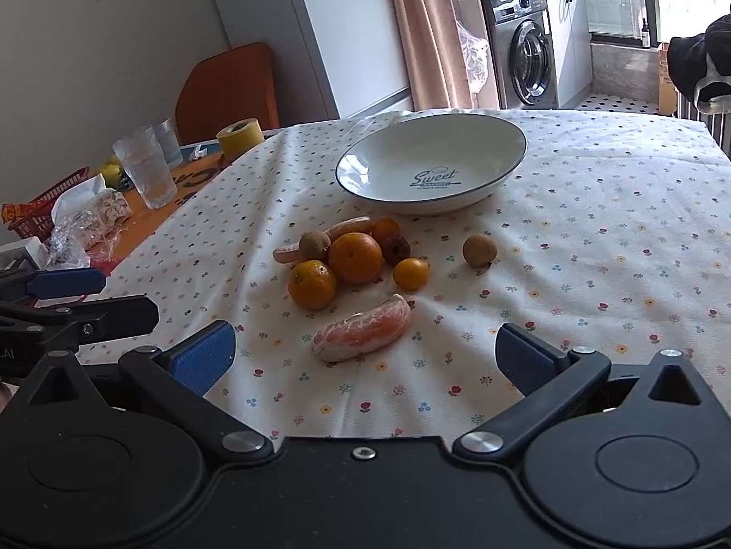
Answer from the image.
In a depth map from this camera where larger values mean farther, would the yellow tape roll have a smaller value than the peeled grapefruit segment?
no

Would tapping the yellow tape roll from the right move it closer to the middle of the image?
no

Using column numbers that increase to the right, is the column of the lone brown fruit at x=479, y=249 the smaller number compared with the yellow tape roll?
no

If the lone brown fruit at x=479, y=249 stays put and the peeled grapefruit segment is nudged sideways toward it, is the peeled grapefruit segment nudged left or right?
right

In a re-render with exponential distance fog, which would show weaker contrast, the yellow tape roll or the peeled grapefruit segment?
the yellow tape roll

